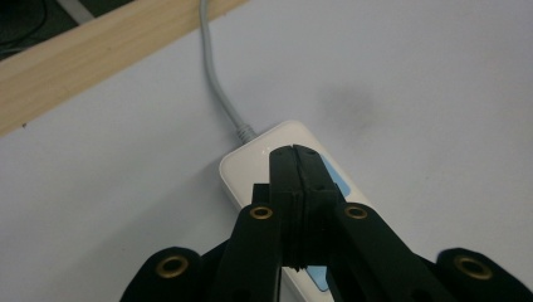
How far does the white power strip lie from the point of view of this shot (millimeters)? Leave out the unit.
179
